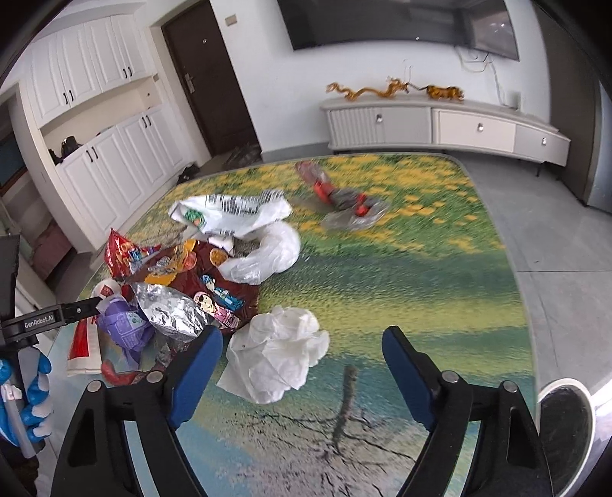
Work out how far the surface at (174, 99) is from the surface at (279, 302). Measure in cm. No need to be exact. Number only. 276
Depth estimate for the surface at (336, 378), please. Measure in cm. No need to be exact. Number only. 13
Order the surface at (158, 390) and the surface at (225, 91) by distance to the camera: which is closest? surface at (158, 390)
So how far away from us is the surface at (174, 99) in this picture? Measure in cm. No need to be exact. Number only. 177
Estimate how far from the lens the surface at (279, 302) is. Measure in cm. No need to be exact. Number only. 18
